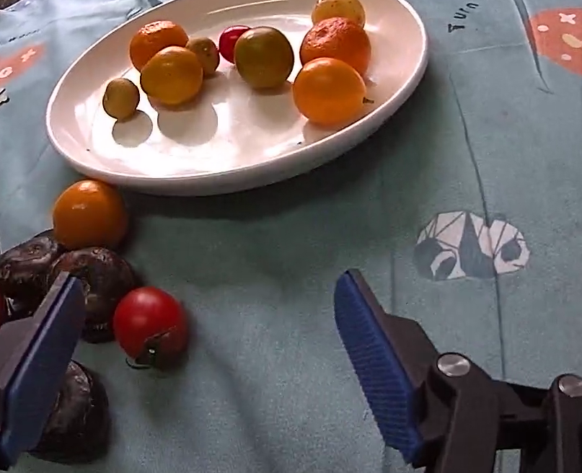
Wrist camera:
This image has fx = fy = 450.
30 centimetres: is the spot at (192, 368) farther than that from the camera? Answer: No
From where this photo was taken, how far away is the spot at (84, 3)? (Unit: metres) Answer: Its depth is about 0.493 metres.
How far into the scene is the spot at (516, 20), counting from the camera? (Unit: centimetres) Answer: About 26.3 centimetres from the camera.
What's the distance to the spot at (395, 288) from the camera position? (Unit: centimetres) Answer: 17.7 centimetres from the camera.
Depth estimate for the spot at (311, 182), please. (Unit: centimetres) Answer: The camera is 22.2 centimetres from the spot at (311, 182).
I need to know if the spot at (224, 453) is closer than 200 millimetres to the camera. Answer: Yes
